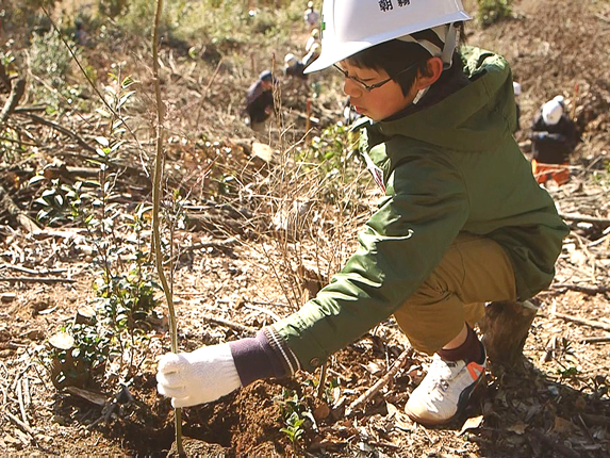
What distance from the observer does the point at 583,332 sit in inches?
126

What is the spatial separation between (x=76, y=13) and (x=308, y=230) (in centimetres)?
1160

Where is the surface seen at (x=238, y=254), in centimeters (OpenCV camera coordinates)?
(-32, 12, 338)

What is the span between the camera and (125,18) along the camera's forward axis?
11.5 metres

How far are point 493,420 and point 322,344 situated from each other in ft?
3.11

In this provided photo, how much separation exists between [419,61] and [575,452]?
4.58 ft

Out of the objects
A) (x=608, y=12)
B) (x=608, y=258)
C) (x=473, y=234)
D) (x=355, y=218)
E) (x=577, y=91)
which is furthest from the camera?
(x=608, y=12)

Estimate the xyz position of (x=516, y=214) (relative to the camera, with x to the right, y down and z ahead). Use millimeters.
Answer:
(733, -50, 2421)

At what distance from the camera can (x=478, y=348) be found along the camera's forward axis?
8.46ft

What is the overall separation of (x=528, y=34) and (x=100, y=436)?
1009 cm

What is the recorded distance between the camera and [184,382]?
1817 mm

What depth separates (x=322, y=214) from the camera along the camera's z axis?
3.13 meters

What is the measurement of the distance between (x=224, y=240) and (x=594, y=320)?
6.18 ft

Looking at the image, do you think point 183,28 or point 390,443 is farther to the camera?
point 183,28

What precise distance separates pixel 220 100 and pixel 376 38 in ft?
20.7

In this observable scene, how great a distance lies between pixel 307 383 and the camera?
2.55 metres

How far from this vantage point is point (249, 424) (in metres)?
2.35

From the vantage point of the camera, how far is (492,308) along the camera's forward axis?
2.79m

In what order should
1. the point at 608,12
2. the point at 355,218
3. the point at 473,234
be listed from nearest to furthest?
the point at 473,234, the point at 355,218, the point at 608,12

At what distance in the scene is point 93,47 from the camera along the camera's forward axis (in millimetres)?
10138

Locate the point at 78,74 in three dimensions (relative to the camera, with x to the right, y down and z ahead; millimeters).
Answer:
(-2567, -1754, 7959)

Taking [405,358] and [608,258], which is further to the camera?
[608,258]
